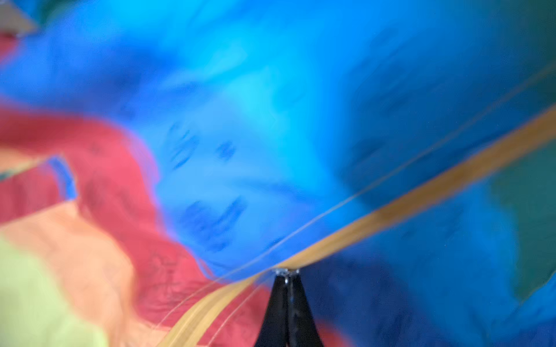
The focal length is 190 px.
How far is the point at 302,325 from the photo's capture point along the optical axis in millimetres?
65

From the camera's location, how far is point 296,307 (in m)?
0.072

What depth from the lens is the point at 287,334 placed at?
0.063m

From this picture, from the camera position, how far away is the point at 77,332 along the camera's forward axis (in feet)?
0.364

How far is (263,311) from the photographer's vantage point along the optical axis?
4.89 inches

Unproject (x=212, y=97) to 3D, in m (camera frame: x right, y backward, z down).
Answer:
(-0.026, -0.076, -0.027)

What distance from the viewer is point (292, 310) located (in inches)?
2.81

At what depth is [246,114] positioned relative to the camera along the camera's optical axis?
76mm

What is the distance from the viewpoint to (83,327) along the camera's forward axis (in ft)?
0.366

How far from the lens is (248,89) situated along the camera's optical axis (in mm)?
74
